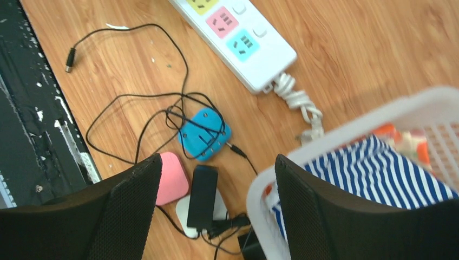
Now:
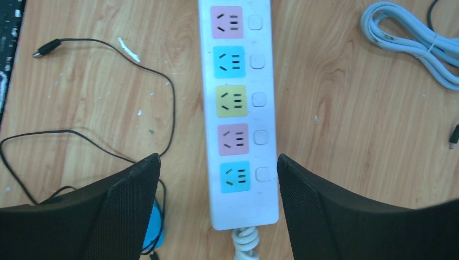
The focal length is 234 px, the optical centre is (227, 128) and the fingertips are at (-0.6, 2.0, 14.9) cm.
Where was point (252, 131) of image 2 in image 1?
[230, 8]
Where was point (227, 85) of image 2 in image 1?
out of view
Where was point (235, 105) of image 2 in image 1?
[207, 0]
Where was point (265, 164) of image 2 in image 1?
[255, 22]
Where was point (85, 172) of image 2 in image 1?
[147, 122]
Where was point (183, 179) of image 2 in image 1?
[213, 81]
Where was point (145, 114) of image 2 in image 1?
[157, 58]
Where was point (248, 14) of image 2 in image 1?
out of view
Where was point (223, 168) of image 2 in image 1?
[230, 45]
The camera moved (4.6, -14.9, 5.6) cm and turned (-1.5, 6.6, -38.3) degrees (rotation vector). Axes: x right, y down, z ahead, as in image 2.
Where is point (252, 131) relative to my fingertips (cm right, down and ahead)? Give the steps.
Same point in image 1: (230, 8)
Lens distortion: small
Corrected for the turn = (230, 8) rotated by (1.5, -6.6, 38.3) degrees = (281, 21)
Disparity in y = 21 - 131 = -110 px
Pixels from centre = 21 - 128 = -107 px
Depth = (focal length * move down - pixels from centre * move ahead) / disparity = (234 * (-14.9) - (-107) * 5.6) / (-110) = (-3486.6 - (-599.2)) / (-110) = -2887.4 / (-110) = 26.2 cm
Right of the camera = (x - centre x) * depth / focal length = (252 - 227) * 26.2 / 234 = 2.8 cm
Down from the camera = (y - centre y) * depth / focal length = (131 - 128) * 26.2 / 234 = 0.3 cm
Offset = (right, down, depth) - fingertips = (2.8, 0.3, 26.2) - (-0.6, 2.0, 14.9) = (3.4, -1.7, 11.3) cm
Between the fingers? no
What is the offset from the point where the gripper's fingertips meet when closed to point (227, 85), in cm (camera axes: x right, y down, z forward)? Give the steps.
Same point in image 1: out of view, so can't triangulate
Estimated depth ≈ 25.2 cm
Right of the camera = (x - centre x) * depth / focal length = (227 - 227) * 25.2 / 234 = 0.0 cm
Down from the camera = (y - centre y) * depth / focal length = (85 - 128) * 25.2 / 234 = -4.6 cm
Offset = (right, down, depth) - fingertips = (0.0, -4.6, 25.2) - (-0.6, 2.0, 14.9) = (0.6, -6.6, 10.3) cm
Between the fingers? no
